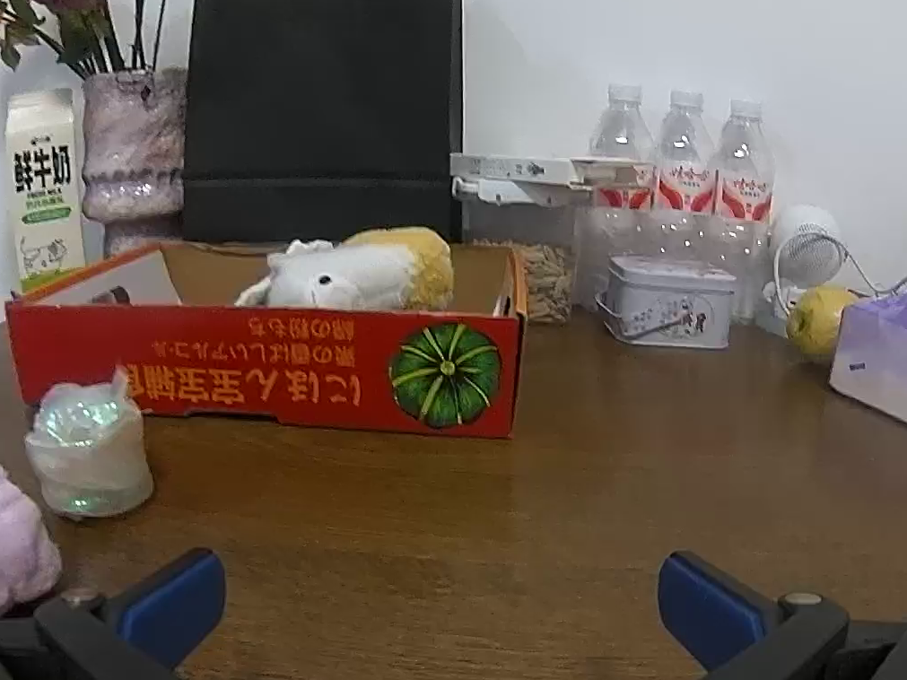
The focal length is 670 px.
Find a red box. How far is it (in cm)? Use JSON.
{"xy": [155, 311], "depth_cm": 35.3}
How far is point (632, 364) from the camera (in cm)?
50.0
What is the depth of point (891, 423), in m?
0.404
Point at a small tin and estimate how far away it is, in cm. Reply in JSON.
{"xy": [654, 303], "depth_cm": 53.4}
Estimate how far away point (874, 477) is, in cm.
33.0
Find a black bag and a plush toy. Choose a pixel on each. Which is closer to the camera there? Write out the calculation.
Black bag: at (325, 80), depth ≈ 52.7 cm
Plush toy: at (385, 266), depth ≈ 37.6 cm
Compare the depths: 37.6 < 52.7
Answer: plush toy
